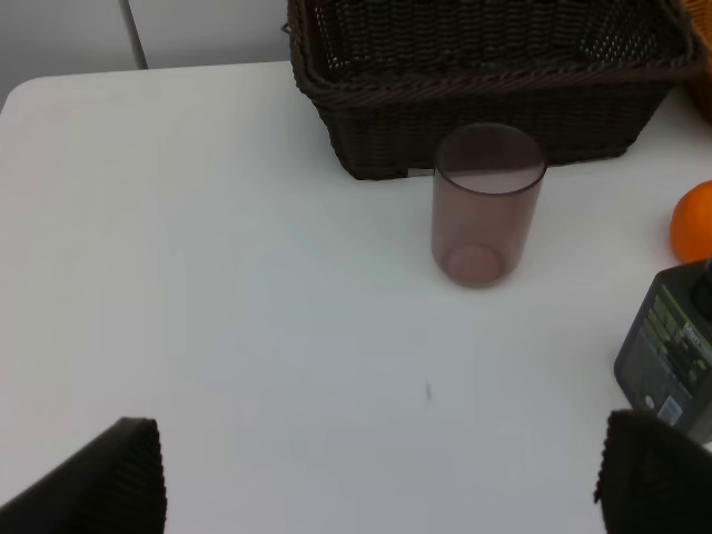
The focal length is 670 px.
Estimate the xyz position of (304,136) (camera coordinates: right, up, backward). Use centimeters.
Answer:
(-4.5, 11.4, -60.0)

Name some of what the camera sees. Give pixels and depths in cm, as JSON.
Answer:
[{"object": "pump bottle", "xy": [673, 362], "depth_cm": 36.2}, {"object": "dark basket", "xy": [367, 122], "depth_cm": 49.7}, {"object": "cup", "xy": [486, 206], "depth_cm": 40.8}]

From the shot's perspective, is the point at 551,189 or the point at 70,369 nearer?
the point at 70,369

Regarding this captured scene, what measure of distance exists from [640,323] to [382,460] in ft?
0.55

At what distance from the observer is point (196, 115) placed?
2.050 ft

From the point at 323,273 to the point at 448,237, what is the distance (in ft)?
0.33

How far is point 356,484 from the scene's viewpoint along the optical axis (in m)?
0.39

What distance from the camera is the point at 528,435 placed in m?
0.41

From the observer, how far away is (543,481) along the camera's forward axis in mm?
389

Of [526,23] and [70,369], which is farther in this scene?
[526,23]

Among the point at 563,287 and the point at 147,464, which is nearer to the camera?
the point at 147,464

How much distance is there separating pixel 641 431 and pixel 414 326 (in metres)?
0.36

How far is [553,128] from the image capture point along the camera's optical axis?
1.713 feet

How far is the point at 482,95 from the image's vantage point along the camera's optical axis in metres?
0.47

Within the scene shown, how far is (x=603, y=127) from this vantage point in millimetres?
527

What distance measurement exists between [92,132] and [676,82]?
481mm

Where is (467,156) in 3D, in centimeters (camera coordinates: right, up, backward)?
(7.2, 6.9, -43.3)

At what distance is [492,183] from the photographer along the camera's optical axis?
1.415 feet
